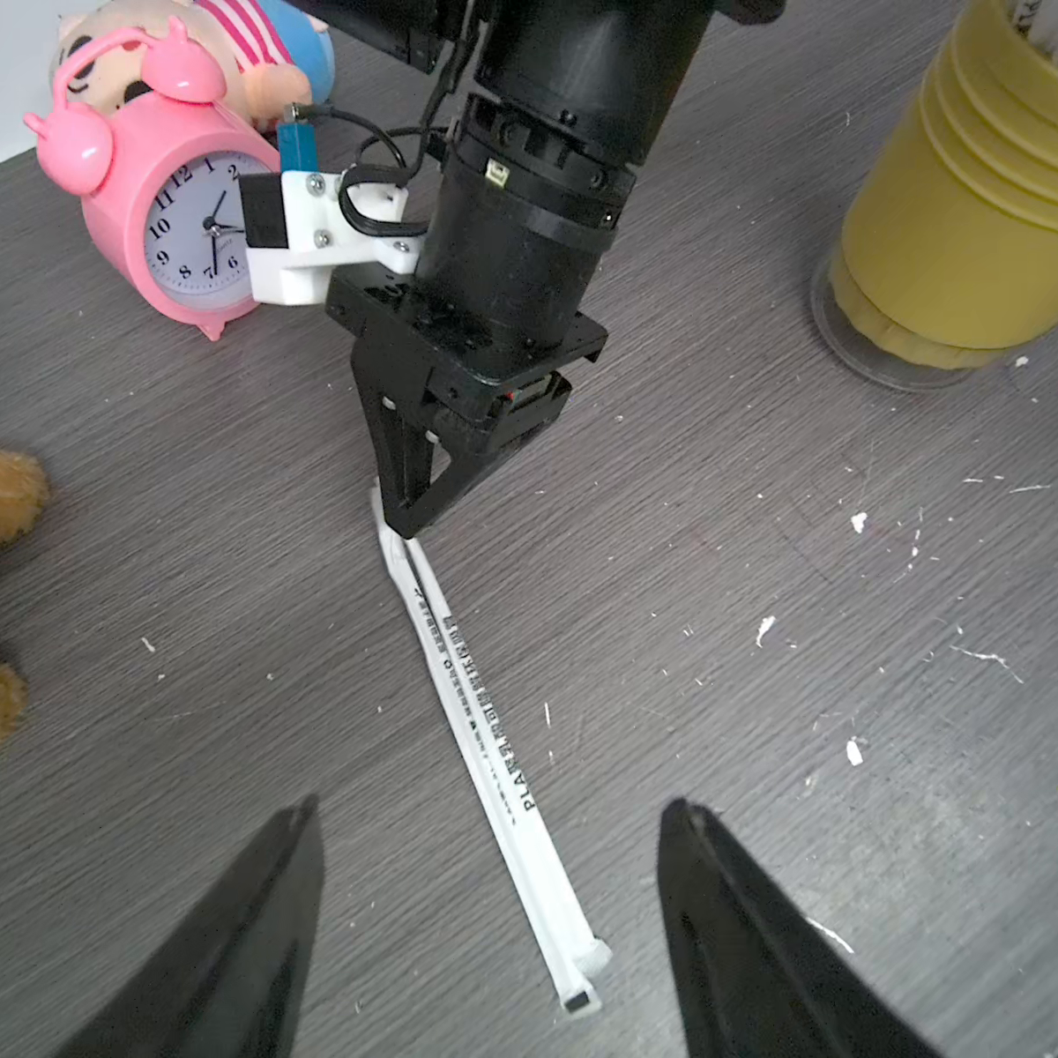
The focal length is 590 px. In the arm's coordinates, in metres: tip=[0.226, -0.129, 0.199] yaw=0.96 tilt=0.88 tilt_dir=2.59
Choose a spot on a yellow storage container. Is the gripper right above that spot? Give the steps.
Yellow storage container: pixel (1020, 191)
Going straight down, the gripper lands at: (508, 802)
Error right in the image ≈ 0.199 m
Error up in the image ≈ 0.198 m
Image right, in the arm's axes = (cos(yaw), sin(yaw)) = (cos(0.96), sin(0.96)) = (0.574, 0.819)
Image up, in the arm's axes = (-sin(yaw), cos(yaw)) = (-0.819, 0.574)
Move = error right * image right + error up * image up = 0.199 * (0.574, 0.819) + 0.198 * (-0.819, 0.574) = (-0.048, 0.277) m
Target = tip + move = (0.226, -0.129) + (-0.048, 0.277) = (0.178, 0.148) m
Length of the move = sqrt((-0.048)^2 + 0.277^2) = 0.281 m
Lined up (within 0.02 m)? 0.281 >= 0.02, so no
